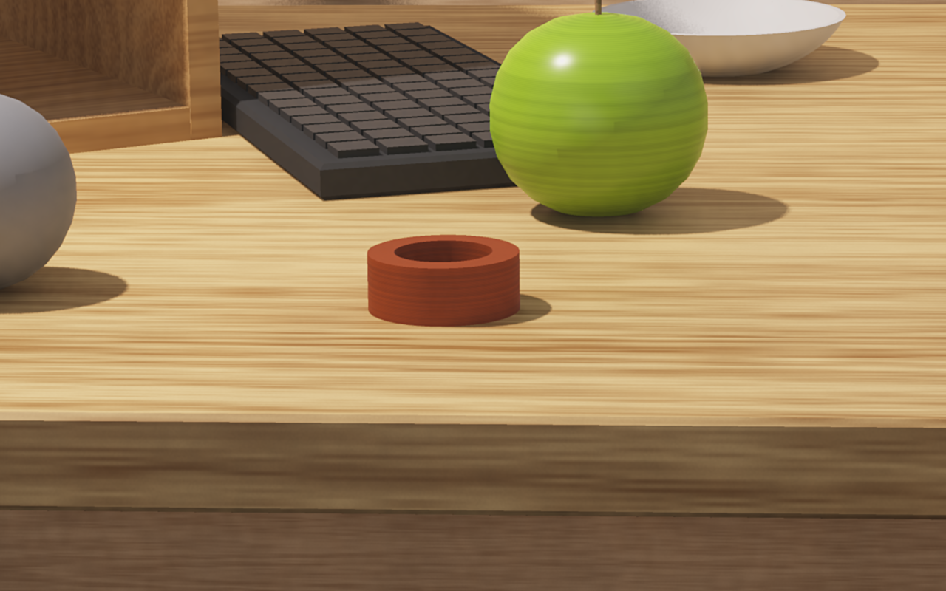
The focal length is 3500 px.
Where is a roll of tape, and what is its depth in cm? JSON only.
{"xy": [443, 280], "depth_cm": 110.9}
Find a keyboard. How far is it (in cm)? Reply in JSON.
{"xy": [365, 108], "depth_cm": 139.3}
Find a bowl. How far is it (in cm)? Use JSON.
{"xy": [740, 20], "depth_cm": 161.5}
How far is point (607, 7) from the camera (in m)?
1.594
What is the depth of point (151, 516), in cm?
198.5
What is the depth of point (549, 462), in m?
1.009
